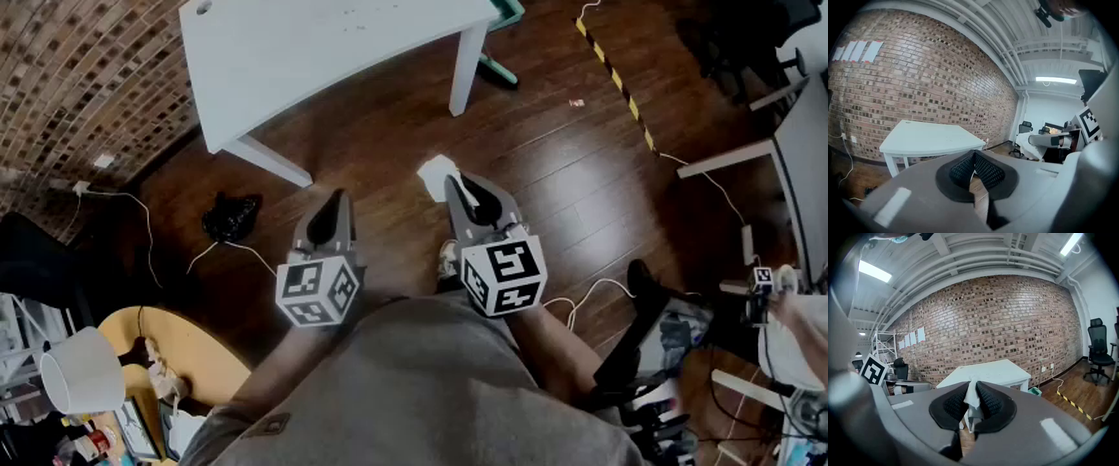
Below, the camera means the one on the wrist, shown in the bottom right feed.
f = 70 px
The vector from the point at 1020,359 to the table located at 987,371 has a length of 67.4 cm.
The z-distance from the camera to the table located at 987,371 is 70.0 cm.
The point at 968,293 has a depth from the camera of 104.8 cm.
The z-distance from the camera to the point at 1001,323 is 100.2 cm.
